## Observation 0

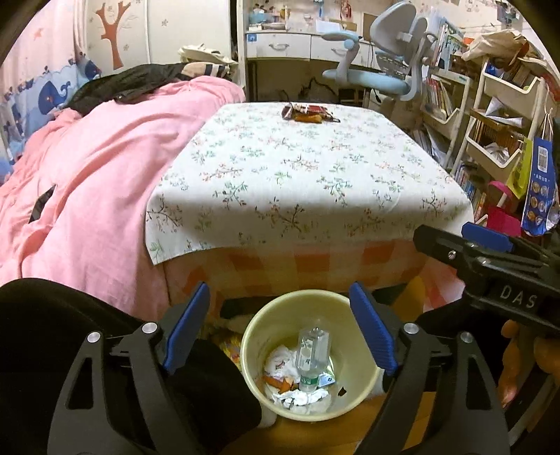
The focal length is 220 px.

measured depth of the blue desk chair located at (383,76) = 67 cm
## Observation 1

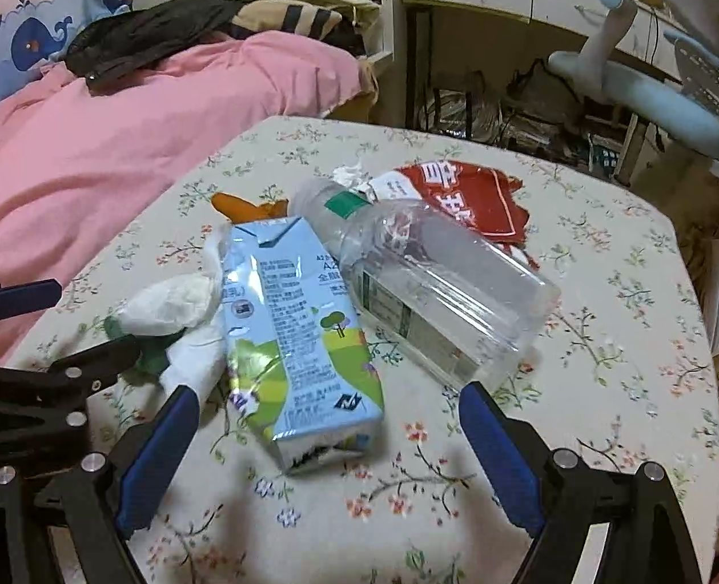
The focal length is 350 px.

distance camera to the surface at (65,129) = 31 cm
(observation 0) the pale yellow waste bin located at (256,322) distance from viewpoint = 30 cm
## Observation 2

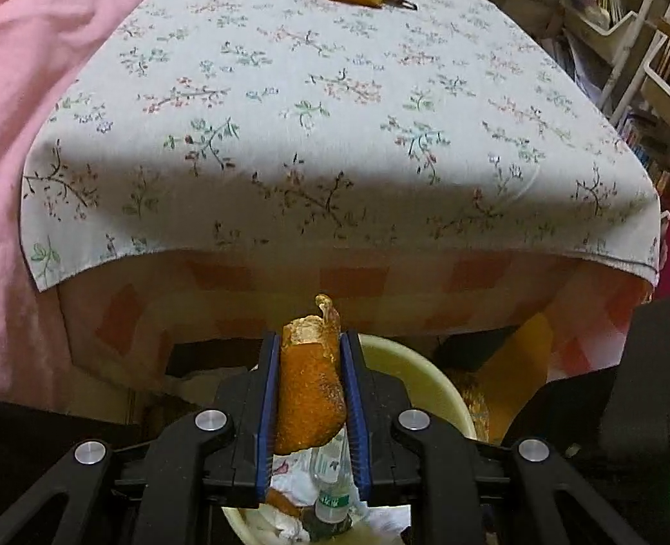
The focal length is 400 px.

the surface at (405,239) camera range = 27 cm
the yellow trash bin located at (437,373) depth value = 34 cm
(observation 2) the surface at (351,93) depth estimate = 26 cm
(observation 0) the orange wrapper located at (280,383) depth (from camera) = 41 cm
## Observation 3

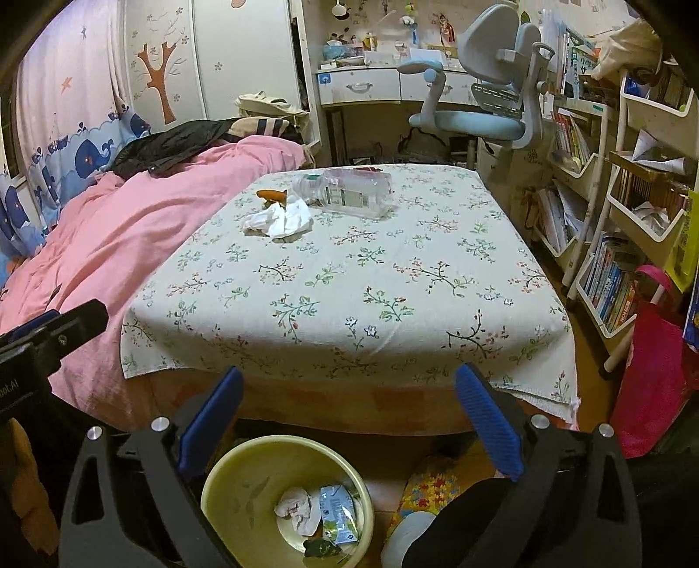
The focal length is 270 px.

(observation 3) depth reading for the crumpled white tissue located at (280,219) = 36 cm
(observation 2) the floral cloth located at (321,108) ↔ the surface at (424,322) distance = 27 cm
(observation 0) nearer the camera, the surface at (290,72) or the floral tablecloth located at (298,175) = the floral tablecloth located at (298,175)
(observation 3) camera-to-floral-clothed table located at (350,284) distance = 25 cm
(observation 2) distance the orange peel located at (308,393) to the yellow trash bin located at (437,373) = 26 cm
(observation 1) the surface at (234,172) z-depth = 31 cm
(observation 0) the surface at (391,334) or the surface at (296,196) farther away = the surface at (296,196)
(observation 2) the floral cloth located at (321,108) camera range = 24 cm
